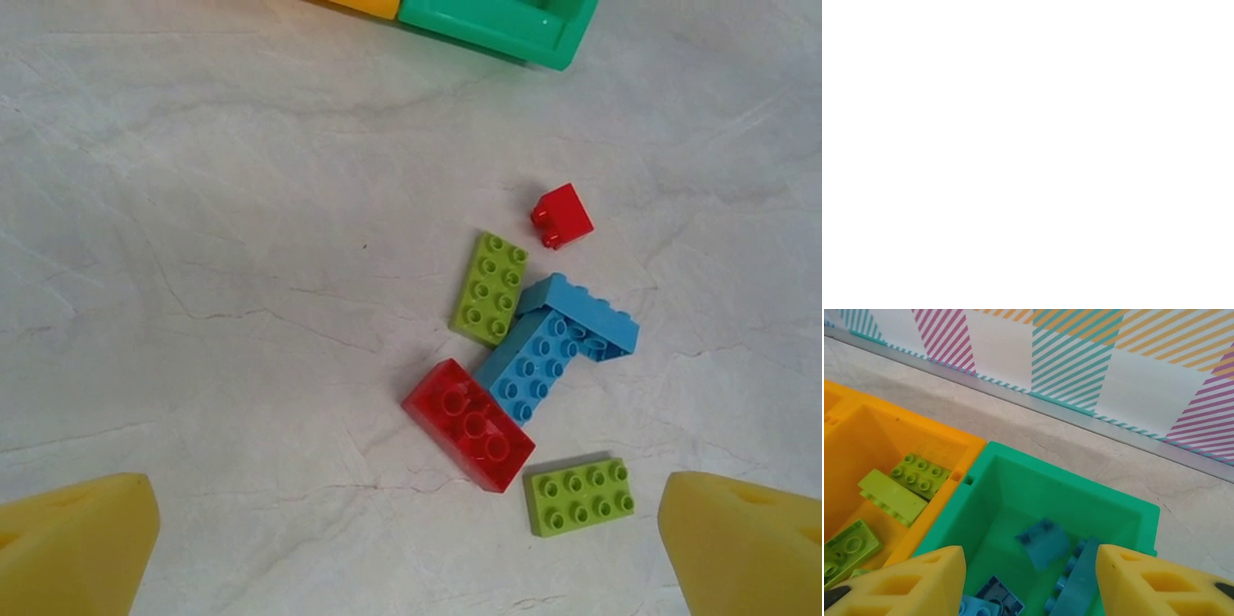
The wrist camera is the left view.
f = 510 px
### Which way is the red brick at (x=469, y=425) from the fingertips, left or right, and how far?
Right by 33 mm.

### Robot, how far forward along the tool axis is the red brick at (x=469, y=425) from your fingertips?
Approximately 134 mm.

